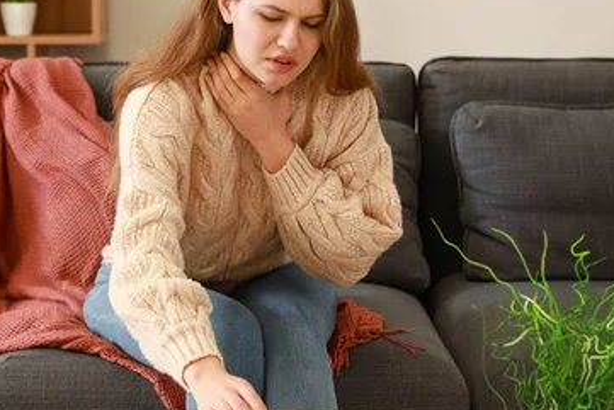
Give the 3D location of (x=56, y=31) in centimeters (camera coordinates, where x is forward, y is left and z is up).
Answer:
(337, 66, 46)

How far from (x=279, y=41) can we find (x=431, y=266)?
1005 millimetres

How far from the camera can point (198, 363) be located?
1516 millimetres

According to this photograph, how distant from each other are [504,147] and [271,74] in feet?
2.70

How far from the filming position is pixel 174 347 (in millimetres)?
1542

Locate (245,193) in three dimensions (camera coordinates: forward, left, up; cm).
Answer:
(198, 9, 2)

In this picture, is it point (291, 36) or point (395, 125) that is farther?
point (395, 125)

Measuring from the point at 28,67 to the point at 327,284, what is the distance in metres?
0.85

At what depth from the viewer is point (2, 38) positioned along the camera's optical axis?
10.4 feet

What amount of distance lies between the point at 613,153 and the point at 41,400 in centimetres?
120

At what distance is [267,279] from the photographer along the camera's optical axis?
2022 mm

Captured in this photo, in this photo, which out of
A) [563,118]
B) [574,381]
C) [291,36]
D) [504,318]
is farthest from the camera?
[563,118]

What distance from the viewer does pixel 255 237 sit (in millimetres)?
1995

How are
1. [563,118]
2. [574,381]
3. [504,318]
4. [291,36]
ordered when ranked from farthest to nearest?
[563,118] > [504,318] > [291,36] > [574,381]

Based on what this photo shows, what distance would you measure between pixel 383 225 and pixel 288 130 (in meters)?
0.21

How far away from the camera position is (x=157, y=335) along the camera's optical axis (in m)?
1.57

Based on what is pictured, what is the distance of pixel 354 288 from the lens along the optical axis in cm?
243

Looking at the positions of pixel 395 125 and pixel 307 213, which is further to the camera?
pixel 395 125

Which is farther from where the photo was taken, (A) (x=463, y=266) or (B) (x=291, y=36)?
(A) (x=463, y=266)

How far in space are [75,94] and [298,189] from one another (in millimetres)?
781

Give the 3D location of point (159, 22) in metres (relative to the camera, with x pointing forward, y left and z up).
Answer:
(3.39, 0.39, 0.48)

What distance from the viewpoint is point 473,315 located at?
2250 millimetres

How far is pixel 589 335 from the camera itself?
1.24 m
